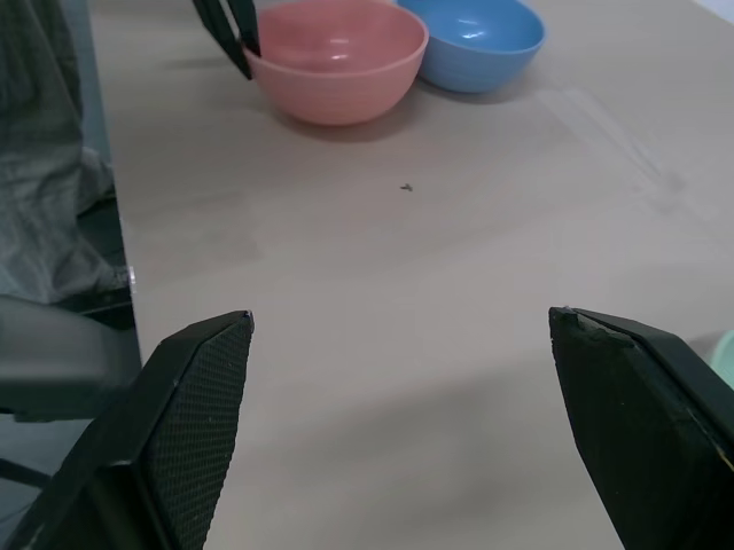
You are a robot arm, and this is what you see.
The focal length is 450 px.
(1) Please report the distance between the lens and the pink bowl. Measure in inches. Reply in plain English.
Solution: About 14.8 inches.
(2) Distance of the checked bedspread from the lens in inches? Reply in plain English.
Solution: I can't answer that: there isn't a checked bedspread in the photo.
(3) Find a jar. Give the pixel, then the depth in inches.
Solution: This image doesn't seem to have a jar in it.
